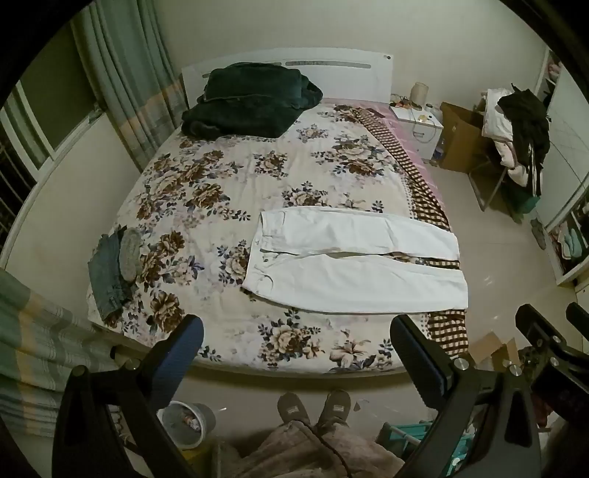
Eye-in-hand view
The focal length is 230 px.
the floral-covered bed seen at (206,206) z-depth	96.6cm.
measured distance point (115,313) to point (213,128)	118.2cm.
